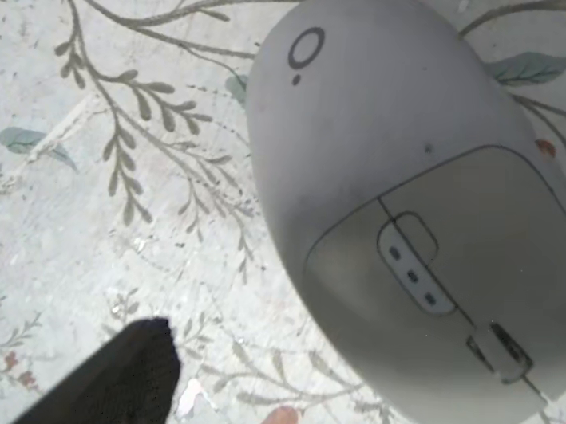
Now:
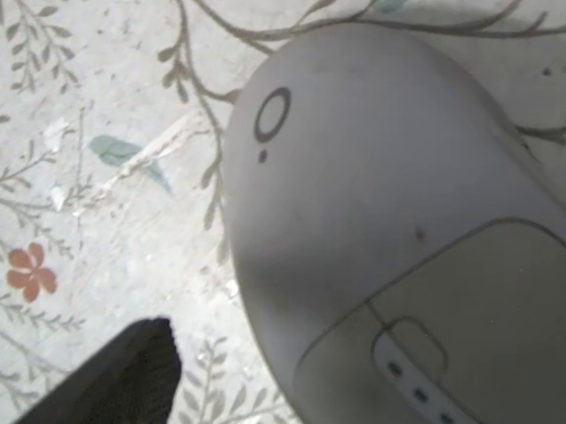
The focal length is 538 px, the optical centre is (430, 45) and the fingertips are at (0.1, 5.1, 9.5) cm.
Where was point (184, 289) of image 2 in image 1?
[96, 252]
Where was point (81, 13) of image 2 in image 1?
out of view
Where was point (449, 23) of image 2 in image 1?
out of view
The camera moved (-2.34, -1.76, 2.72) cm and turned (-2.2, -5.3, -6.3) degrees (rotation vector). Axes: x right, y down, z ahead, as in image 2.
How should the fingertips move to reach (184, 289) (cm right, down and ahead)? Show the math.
Match in image 1: (96, 252)
Lens distortion: small
Corrected for the turn = (96, 252) rotated by (2.2, 5.3, 6.3) degrees = (147, 186)
Disparity in y = 186 - 289 = -103 px
Pixels from centre = 186 - 45 = 141 px
Depth = (focal length × move down - pixels from centre × move ahead) / disparity = (538 × (-1.76) - 141 × 2.72) / (-103) = (-946.88 - 383.52) / (-103) = -1330.4 / (-103) = 12.9 cm
Right of the camera ≈ -5.9 cm
Down from the camera ≈ 5.5 cm
From the fingertips = (right, down, depth) - fingertips = (-5.9, 5.5, 12.9) - (0.1, 5.1, 9.5) = (-6.0, 0.4, 3.4) cm
Between the fingers? no
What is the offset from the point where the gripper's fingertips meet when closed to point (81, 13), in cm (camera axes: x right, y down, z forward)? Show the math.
Match in image 1: out of view, so can't triangulate
Depth ≈ 13.6 cm
Right of the camera = (x - centre x) × depth / focal length = (81 - 430) × 13.6 / 538 = -8.8 cm
Down from the camera = (y - centre y) × depth / focal length = (13 - 45) × 13.6 / 538 = -0.8 cm
From the fingertips = (right, down, depth) - fingertips = (-8.8, -0.8, 13.6) - (0.1, 5.1, 9.5) = (-8.9, -5.9, 4.1) cm
Between the fingers? no
